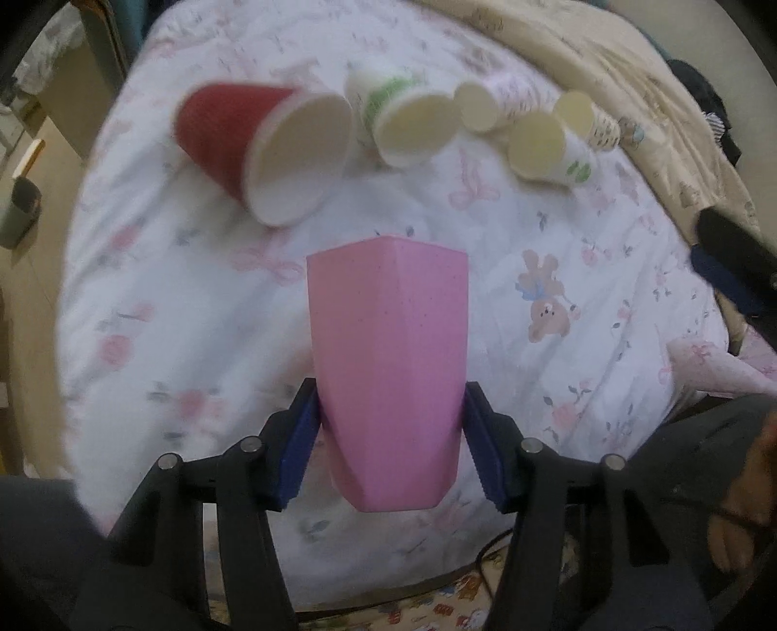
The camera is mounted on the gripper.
Width-wise, the pink cup at (389, 305) comes in at 5.4 cm.
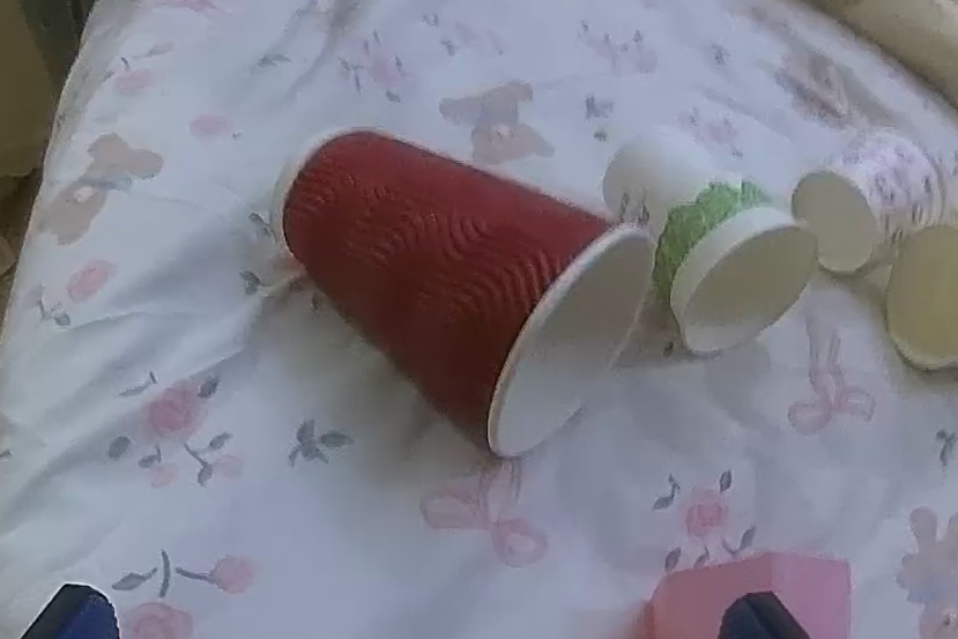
Width-wise, the red cup at (491, 288) comes in at 7.3 cm.
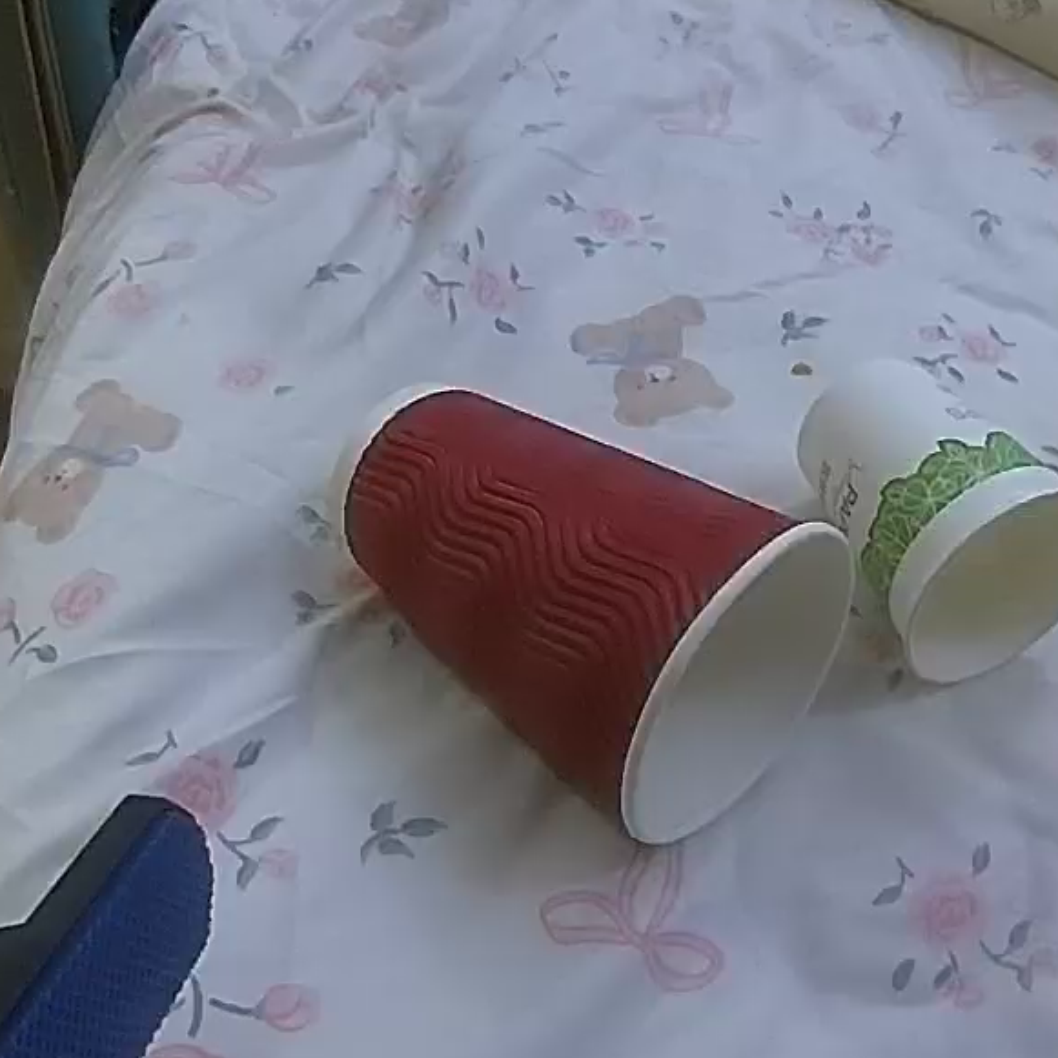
Width-wise, the red ribbed cup comes in at 7.4 cm.
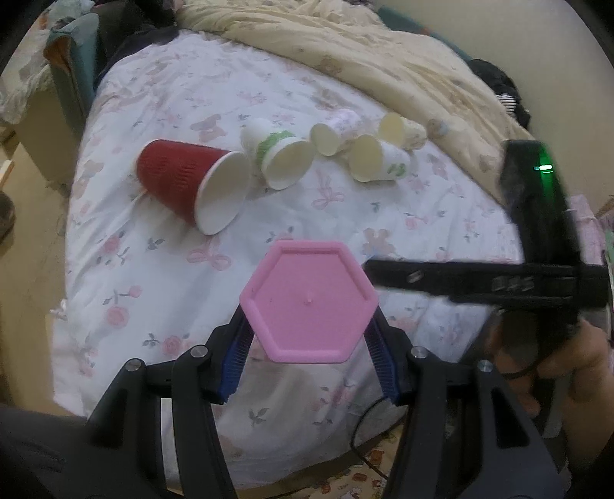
Width-wise, the pink hexagonal cup at (307, 302) comes in at 5.0 cm.
